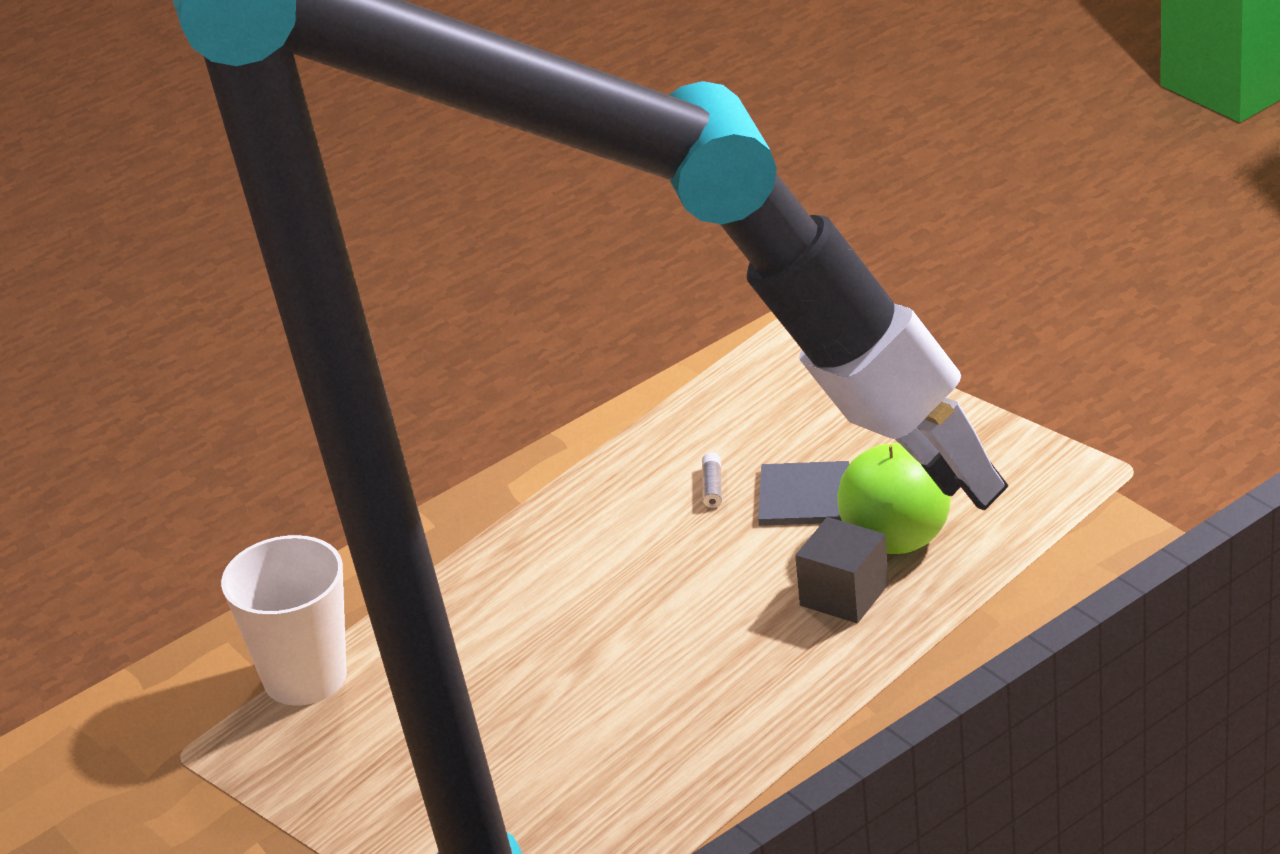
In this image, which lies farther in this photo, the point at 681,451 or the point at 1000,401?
the point at 1000,401

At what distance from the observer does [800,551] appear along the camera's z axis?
210.2 centimetres

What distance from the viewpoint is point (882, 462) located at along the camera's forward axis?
6.983ft

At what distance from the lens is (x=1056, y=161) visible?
151.97 inches

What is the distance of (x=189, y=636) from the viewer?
217.0cm

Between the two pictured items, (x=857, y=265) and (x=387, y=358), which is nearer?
(x=857, y=265)

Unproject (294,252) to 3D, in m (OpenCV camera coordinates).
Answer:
(-0.171, -0.086, 1.482)

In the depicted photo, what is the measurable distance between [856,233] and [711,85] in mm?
2176

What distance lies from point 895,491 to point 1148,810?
45.5cm

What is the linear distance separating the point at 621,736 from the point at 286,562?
0.270 m

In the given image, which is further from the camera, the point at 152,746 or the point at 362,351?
the point at 152,746

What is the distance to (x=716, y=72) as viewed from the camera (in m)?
4.127

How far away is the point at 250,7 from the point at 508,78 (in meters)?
0.156

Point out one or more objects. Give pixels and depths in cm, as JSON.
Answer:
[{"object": "tile", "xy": [799, 492], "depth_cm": 222.1}, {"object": "cup", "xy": [291, 615], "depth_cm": 203.2}]

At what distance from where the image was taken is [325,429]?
155.4 centimetres

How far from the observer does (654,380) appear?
7.755 feet

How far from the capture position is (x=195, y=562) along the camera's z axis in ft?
11.078

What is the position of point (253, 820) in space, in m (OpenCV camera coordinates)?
(-0.259, 0.264, 2.009)
